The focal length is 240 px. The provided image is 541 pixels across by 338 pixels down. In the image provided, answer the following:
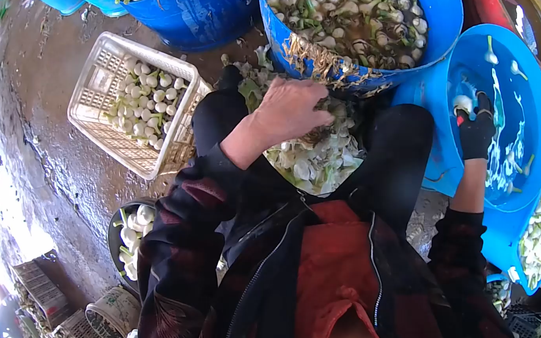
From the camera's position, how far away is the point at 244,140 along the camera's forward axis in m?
0.289

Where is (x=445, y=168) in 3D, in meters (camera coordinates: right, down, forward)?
(0.455, 0.011, 0.517)

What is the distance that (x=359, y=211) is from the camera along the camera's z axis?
440 mm

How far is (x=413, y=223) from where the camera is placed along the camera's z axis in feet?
3.000

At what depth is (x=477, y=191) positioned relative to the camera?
11.93 inches

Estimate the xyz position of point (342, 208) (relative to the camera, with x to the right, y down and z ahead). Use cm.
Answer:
(13.5, 7.7, 44.7)

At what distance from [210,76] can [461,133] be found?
2.956 feet

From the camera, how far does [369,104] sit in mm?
878

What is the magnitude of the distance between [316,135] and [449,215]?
41.3cm

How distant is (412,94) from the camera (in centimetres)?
62.0

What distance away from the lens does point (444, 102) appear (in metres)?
0.437

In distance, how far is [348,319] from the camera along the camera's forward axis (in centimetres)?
20.5

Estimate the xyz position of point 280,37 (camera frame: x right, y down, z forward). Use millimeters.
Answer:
(15, -311, 515)

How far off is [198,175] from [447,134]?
52.7 cm

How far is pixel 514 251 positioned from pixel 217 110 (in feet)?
3.456

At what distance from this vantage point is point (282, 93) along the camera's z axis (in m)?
0.312
